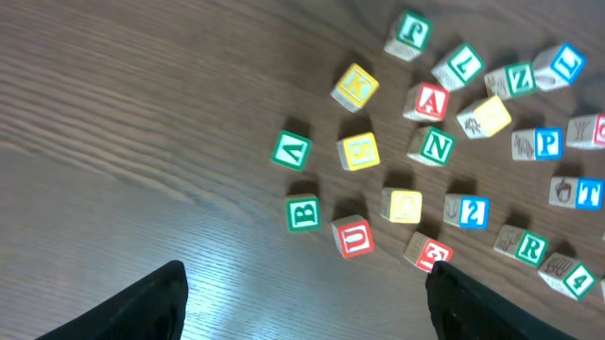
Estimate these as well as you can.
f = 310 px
Q: Would pulling the green-edged cube at pixel (293, 145) toward the plain yellow block at pixel (492, 116) mean dragging it to the right in the image?
A: Yes.
Q: Because of the plain yellow block at pixel (492, 116), which side of the frame is the safe lane, left or right?
A: Left.
